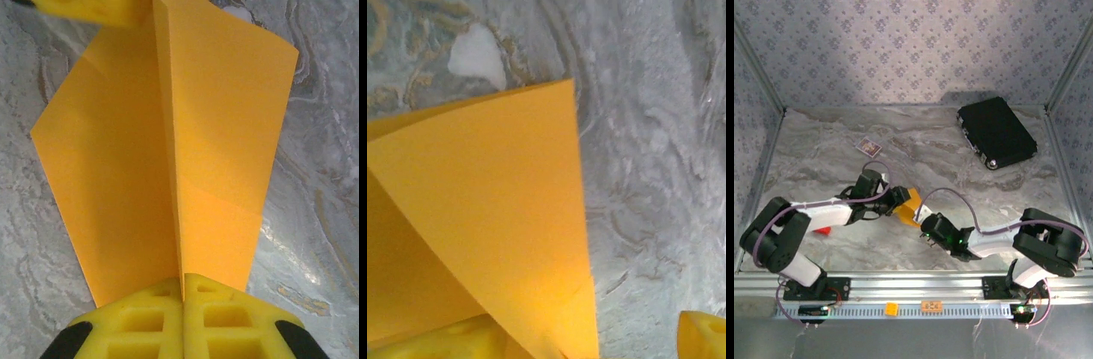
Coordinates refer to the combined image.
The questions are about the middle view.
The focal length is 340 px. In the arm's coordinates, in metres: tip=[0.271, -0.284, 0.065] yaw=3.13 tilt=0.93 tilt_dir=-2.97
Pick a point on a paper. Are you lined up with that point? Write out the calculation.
Paper: pixel (495, 195)
Where the gripper would land if lowered vertically: (477, 274)
Error right in the image: about 0.005 m
Error up in the image: about 0.030 m
Image right, in the arm's axes = (cos(yaw), sin(yaw)) = (cos(3.13), sin(3.13)) = (-1.000, 0.012)
Image up, in the arm's axes = (-sin(yaw), cos(yaw)) = (-0.012, -1.000)
Move = error right * image right + error up * image up = 0.005 * (-1.000, 0.012) + 0.030 * (-0.012, -1.000) = (-0.005, -0.030) m
New position = tip + move = (0.271, -0.284) + (-0.005, -0.030) = (0.266, -0.314) m
Length of the move = sqrt((-0.005)^2 + (-0.030)^2) = 0.030 m
Lined up (within 0.02 m)? 0.030 >= 0.02, so no
